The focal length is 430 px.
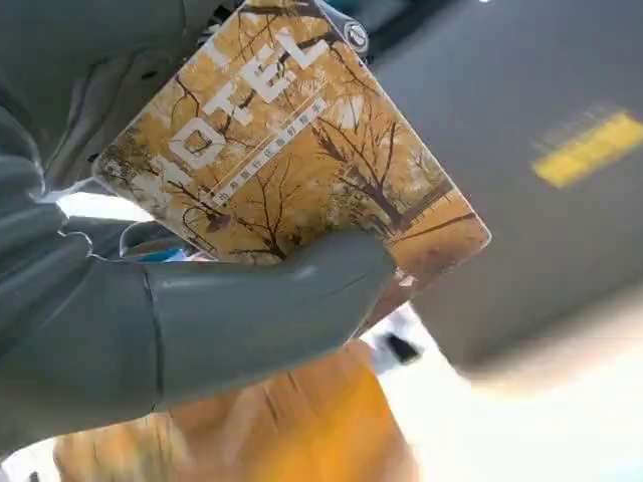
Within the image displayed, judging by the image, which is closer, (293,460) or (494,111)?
(293,460)

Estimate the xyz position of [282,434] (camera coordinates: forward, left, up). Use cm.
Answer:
(18.9, 1.7, -8.4)

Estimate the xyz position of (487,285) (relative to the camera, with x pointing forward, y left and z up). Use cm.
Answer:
(32.5, -12.9, -3.5)

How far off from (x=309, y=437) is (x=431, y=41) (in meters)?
0.28

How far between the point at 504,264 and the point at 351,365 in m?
0.14

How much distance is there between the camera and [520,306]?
0.32 m

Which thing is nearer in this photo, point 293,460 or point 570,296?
point 293,460

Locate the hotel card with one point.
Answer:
(292, 152)

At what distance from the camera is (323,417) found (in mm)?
217

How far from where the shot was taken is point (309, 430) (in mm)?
204

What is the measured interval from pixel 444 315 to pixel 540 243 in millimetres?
92

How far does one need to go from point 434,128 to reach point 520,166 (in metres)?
0.07

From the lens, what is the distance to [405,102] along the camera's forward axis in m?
0.32

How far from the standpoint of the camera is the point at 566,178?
297 mm

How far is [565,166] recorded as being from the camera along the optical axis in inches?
11.66

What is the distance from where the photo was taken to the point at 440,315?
33.9 cm

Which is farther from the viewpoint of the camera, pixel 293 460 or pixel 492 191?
pixel 492 191

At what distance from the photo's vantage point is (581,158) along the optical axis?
292 millimetres
